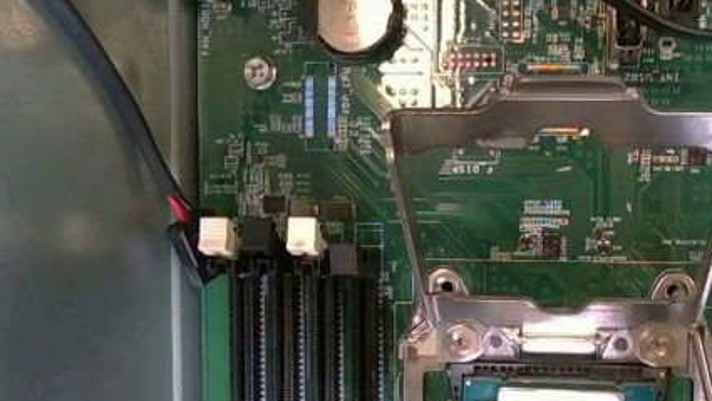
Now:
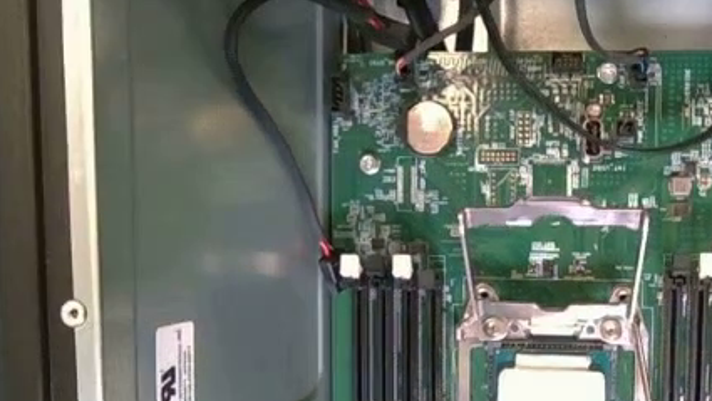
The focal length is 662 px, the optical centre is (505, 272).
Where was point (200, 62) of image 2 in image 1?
out of view
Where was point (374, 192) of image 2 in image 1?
[267, 119]
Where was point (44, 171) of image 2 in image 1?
out of view
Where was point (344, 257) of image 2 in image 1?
[206, 222]
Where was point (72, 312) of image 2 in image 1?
out of view
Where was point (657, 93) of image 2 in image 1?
out of view
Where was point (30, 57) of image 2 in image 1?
out of view
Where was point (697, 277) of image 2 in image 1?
out of view
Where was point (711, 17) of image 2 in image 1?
out of view
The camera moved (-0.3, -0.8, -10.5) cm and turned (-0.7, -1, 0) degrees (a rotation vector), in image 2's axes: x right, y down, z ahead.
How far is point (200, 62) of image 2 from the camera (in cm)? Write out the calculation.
Match in image 1: out of view, so can't triangulate
Depth ≈ 17.4 cm
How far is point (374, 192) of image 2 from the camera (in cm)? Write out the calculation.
Match in image 1: (267, 119)
Lens distortion: small
Without the rotation = (267, 119) rotated by (0.7, 1, 0) degrees = (279, 111)
Shift in x = 279 - 374 = -95 px
Pixels from centre = 279 - 505 = -226 px
Depth = (focal length · move right - pixels from centre · move ahead) / shift = (662 · (-0.3) - (-226) · (-10.5)) / (-95) = (-198.6 - 2373) / (-95) = -2571.6 / (-95) = 27.1 cm
